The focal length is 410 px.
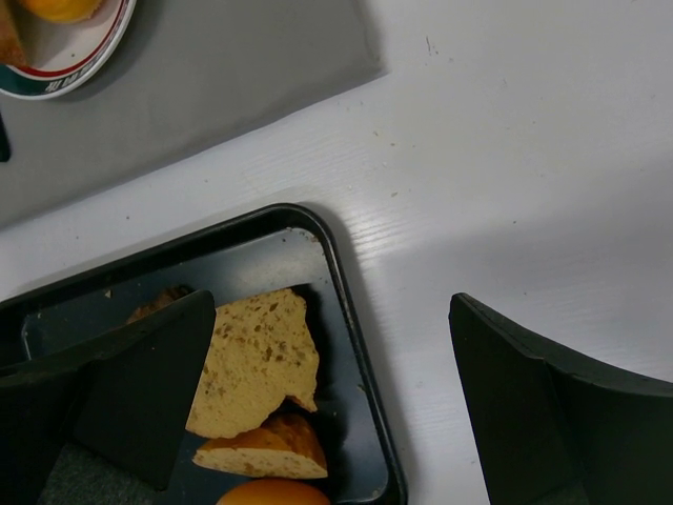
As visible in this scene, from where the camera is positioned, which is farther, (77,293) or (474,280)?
(77,293)

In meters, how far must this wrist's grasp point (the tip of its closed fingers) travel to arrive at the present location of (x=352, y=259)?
0.144

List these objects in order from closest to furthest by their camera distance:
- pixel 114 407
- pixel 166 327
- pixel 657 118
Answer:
pixel 114 407 → pixel 166 327 → pixel 657 118

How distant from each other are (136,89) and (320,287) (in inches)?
8.42

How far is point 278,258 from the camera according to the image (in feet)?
1.009

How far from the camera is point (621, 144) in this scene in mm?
244

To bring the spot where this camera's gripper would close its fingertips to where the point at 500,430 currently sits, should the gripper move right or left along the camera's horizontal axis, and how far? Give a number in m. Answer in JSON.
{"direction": "right", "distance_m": 0.043}

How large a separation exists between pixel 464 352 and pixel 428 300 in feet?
0.493

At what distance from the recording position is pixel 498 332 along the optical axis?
10.1cm

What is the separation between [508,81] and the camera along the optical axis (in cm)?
25.9

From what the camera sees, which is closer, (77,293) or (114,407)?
(114,407)

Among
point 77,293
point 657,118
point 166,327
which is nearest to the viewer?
point 166,327

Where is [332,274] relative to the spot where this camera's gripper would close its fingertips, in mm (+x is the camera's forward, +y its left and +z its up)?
(140, 3, 2)

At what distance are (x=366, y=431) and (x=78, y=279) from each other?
26.0 cm

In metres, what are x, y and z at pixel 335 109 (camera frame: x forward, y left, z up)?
(0.291, 0.007, 0.098)

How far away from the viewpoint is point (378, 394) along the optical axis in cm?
27.1

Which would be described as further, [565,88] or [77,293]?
[77,293]

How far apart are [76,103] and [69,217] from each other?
97 mm

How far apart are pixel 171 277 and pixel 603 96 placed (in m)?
0.329

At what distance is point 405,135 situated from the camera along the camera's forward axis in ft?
0.914

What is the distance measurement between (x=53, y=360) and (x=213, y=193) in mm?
246

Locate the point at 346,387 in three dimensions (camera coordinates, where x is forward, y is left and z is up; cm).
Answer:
(29.7, 0.0, -10.0)

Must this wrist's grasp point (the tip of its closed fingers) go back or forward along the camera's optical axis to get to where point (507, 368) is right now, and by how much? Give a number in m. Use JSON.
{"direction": "back", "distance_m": 0.056}

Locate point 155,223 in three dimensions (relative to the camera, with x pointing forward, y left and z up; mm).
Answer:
(336, 156, 21)

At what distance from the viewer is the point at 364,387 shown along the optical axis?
0.963 feet

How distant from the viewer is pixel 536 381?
78mm

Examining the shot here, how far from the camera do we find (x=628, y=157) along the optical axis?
24.4cm
